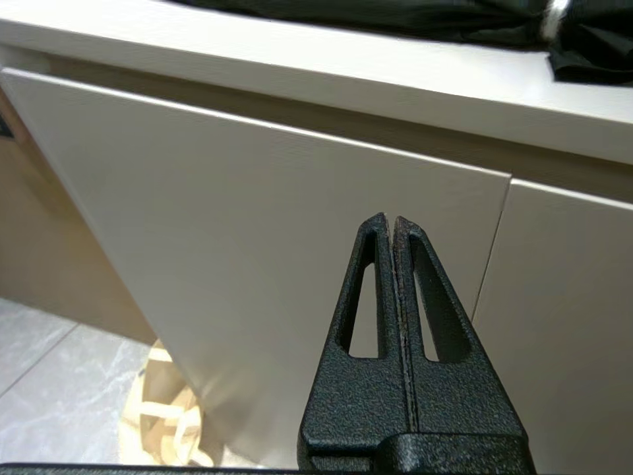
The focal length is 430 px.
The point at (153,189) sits 0.423 metres from the camera.
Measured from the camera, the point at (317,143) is 0.299 metres away.
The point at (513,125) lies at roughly 0.229 metres from the camera.
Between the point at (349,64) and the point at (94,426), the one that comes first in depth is the point at (349,64).
